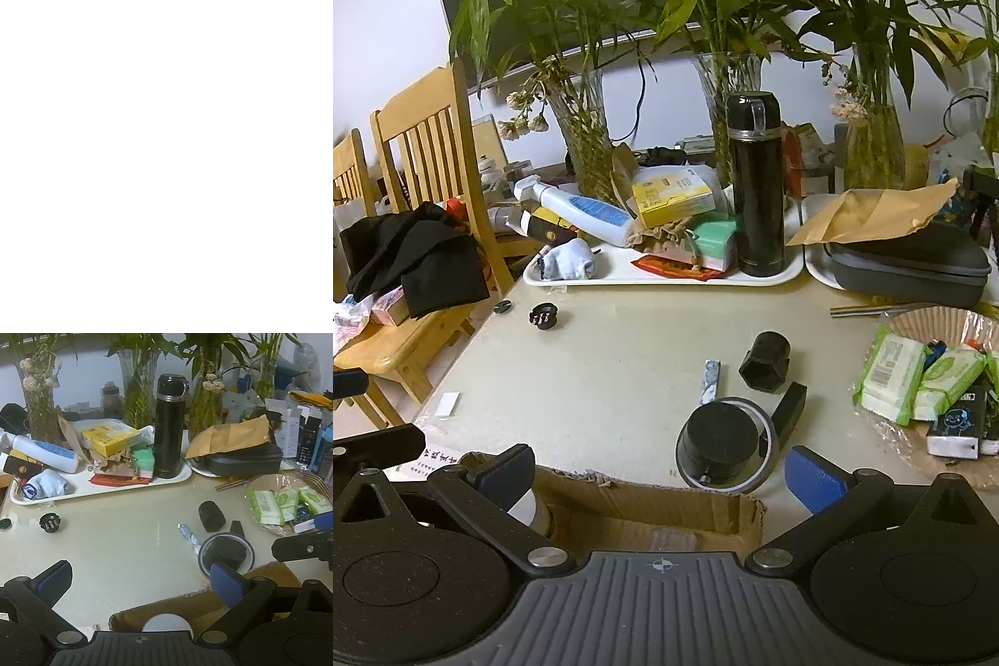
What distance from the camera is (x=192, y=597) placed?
26.5cm

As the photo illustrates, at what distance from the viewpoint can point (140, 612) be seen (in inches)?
9.56

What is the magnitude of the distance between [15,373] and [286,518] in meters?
1.19

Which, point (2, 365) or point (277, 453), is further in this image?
point (2, 365)

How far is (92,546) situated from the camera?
1.320 ft

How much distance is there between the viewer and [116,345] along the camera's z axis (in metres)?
0.52

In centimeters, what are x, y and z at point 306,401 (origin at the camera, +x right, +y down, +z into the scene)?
(53.8, -37.2, 76.7)

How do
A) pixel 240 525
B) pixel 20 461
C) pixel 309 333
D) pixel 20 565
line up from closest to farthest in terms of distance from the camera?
1. pixel 20 565
2. pixel 240 525
3. pixel 20 461
4. pixel 309 333

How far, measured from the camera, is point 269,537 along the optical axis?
17.76 inches

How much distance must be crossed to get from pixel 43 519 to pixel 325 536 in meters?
0.43

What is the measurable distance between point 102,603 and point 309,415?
73.6 cm

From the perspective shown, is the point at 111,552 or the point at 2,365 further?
the point at 2,365

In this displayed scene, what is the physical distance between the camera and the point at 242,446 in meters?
0.50

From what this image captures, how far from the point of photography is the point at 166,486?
0.57 m

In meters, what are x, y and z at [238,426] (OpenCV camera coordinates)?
(0.179, -0.180, 0.571)

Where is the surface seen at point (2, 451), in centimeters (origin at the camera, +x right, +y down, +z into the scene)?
(-37.7, -11.6, 47.2)

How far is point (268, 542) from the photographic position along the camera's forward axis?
1.445 feet

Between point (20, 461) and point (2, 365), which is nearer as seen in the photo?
point (20, 461)

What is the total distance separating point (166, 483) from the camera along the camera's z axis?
21.65 inches

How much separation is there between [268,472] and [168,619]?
476 millimetres

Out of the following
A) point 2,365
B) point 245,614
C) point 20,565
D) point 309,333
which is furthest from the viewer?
point 309,333

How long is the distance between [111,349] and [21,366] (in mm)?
334

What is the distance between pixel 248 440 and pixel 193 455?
0.13m
